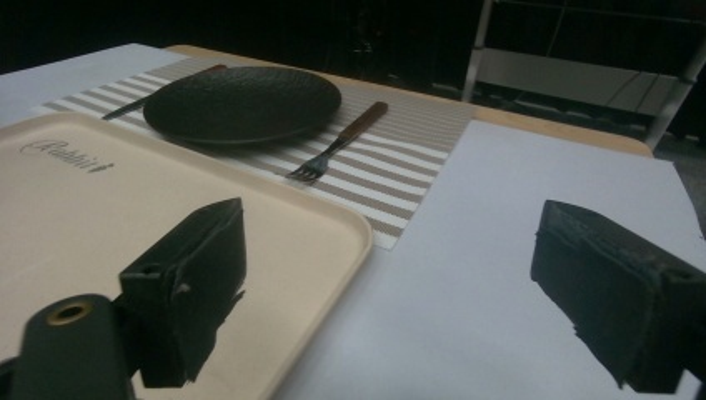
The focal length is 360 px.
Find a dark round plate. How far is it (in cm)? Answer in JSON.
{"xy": [243, 104], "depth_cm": 41.6}
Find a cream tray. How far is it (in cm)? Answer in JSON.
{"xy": [100, 207], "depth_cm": 27.1}
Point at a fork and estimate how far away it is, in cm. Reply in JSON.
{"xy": [335, 145], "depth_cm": 35.5}
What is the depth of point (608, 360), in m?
0.07
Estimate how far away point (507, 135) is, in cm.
39.2
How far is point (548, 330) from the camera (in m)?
0.20
